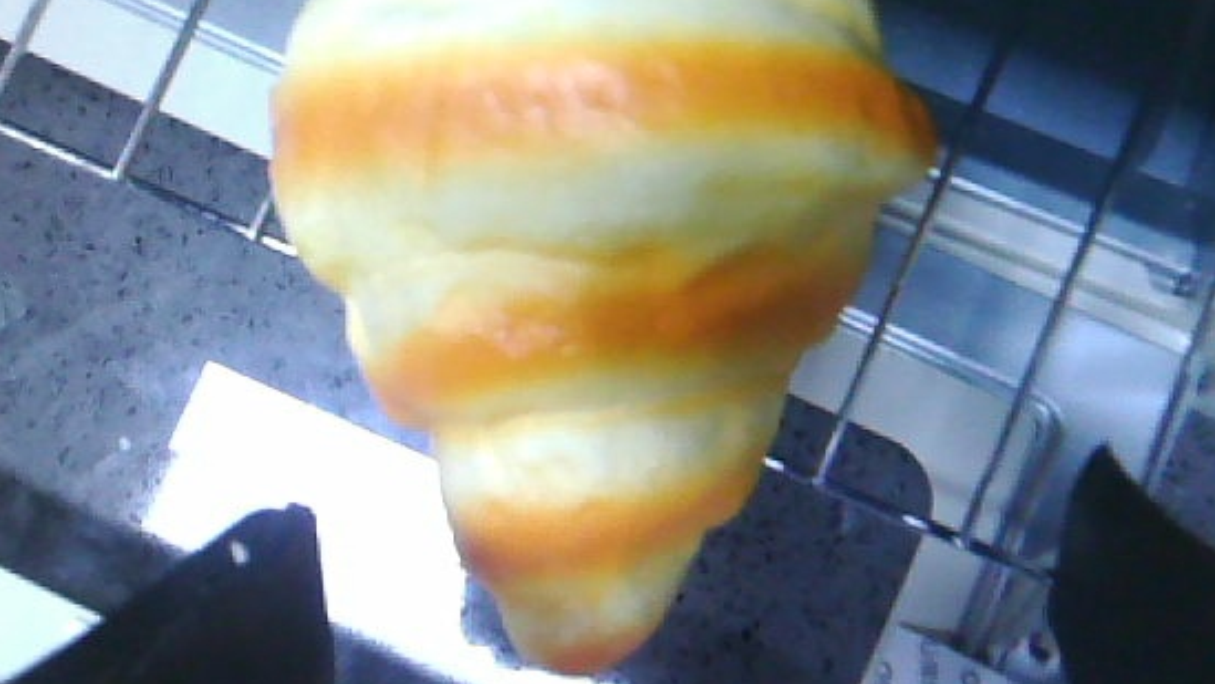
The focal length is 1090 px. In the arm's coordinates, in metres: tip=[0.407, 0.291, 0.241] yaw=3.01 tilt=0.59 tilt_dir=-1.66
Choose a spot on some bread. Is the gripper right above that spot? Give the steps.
Bread: pixel (594, 198)
Spot straight below the gripper: (695, 574)
Offset right in the picture ≈ -0.009 m
Offset up in the picture ≈ 0.041 m
Picture right, in the arm's axes = (cos(yaw), sin(yaw)) = (cos(3.01), sin(3.01)) = (-0.991, 0.131)
Picture up, in the arm's axes = (-sin(yaw), cos(yaw)) = (-0.131, -0.991)
Move = offset right · picture right + offset up · picture up = -0.009 · (-0.991, 0.131) + 0.041 · (-0.131, -0.991) = (0.004, -0.042) m
New position = tip + move = (0.407, 0.291) + (0.004, -0.042) = (0.411, 0.249) m
Distance to move = √(0.004² + (-0.042)²) = 0.042 m
Lined up (within 0.02 m)? 0.042 ≥ 0.02, so no
